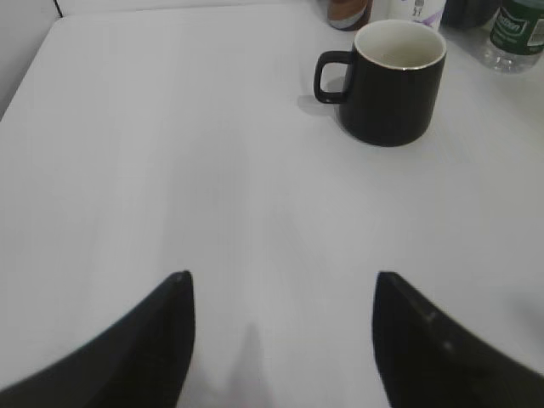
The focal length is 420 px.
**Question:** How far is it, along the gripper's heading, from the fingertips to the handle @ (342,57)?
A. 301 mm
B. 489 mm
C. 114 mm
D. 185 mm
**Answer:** A

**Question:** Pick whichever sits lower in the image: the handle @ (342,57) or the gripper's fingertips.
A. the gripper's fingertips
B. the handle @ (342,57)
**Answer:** A

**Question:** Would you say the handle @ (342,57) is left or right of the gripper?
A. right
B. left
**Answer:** A

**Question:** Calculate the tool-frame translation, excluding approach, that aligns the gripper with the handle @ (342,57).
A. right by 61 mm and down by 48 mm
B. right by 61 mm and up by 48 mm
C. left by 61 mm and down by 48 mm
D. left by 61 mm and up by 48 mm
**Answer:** B

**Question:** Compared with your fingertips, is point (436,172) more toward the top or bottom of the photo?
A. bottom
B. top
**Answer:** B

